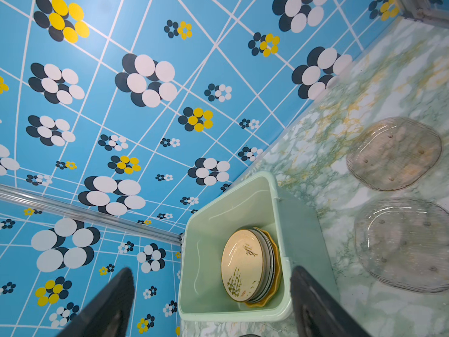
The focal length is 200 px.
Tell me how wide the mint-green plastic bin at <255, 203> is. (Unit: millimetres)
258
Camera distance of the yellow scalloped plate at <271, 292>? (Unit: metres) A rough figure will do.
0.50
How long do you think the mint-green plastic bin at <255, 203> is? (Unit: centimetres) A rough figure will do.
38
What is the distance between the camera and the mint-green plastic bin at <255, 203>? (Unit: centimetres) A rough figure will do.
53
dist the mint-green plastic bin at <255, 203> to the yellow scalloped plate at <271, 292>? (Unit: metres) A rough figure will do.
0.20
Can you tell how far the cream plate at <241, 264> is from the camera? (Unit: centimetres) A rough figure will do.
59
